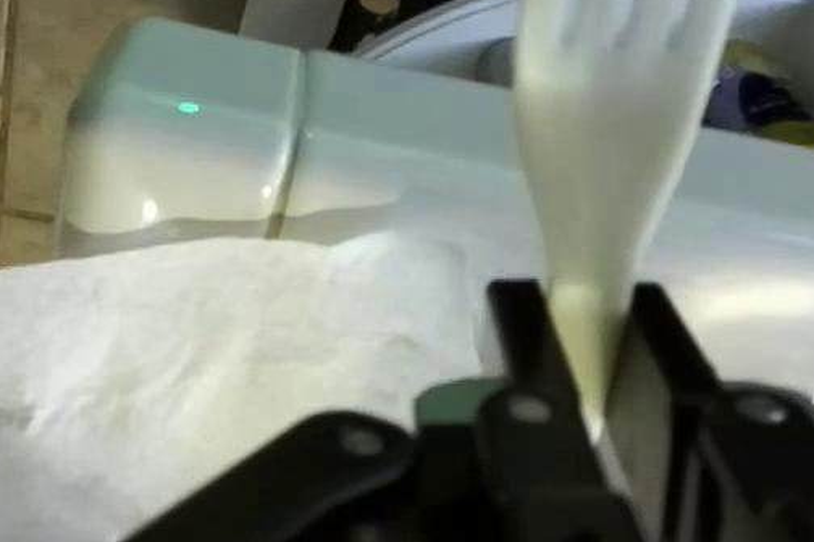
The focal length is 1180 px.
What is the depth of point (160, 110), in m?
0.279
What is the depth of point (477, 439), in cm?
12.5
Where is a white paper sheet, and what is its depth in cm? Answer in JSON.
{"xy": [92, 363], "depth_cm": 30.2}
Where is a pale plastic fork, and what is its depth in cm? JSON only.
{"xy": [616, 104], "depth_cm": 16.7}
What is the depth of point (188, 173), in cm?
28.0
